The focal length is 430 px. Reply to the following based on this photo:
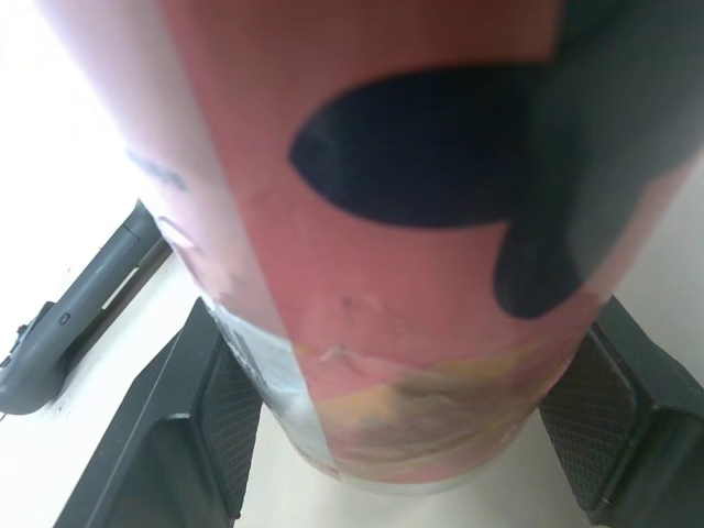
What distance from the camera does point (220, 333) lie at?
6.6 centimetres

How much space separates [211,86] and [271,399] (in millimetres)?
47

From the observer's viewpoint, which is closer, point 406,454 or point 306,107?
point 306,107

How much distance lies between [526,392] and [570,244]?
0.024m

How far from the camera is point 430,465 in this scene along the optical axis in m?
0.068

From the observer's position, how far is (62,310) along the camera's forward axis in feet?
0.819

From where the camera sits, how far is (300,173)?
4.3 centimetres

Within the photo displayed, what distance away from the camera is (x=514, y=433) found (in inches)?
2.89

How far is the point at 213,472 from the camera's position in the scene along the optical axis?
0.063m

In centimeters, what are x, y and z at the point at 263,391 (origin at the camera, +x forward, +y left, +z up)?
(6.6, 1.4, -2.0)

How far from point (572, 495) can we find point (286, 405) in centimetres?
5.4

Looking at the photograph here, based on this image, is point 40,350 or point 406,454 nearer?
point 406,454

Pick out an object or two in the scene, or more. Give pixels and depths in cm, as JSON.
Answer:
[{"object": "tube", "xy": [374, 253], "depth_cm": 4.8}]

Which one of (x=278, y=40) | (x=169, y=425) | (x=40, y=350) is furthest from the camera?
(x=40, y=350)

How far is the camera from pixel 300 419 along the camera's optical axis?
0.215ft

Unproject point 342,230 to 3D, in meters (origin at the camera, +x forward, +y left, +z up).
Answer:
(0.046, 0.001, 0.004)

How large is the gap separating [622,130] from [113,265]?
0.871 feet

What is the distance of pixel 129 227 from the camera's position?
25.1 centimetres
